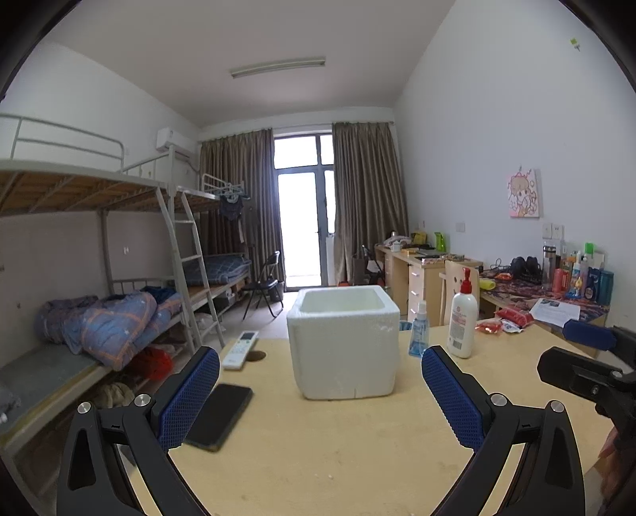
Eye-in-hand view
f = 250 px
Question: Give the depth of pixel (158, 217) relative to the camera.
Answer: Depth: 103.0 inches.

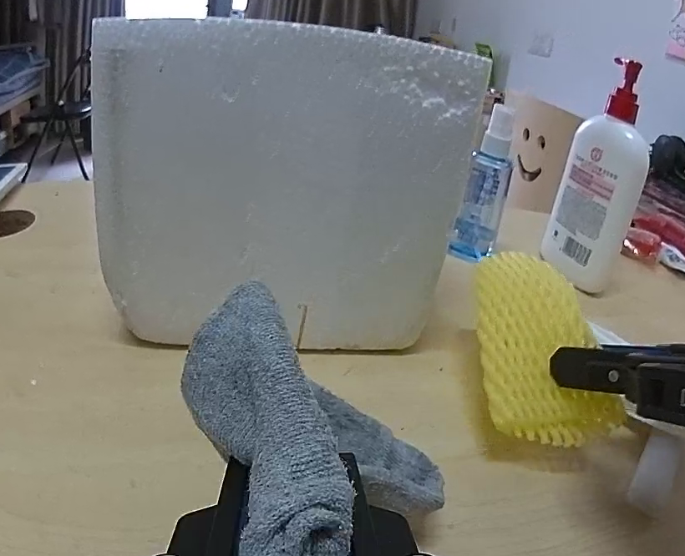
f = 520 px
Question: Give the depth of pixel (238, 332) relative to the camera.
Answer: Depth: 4.4 inches.

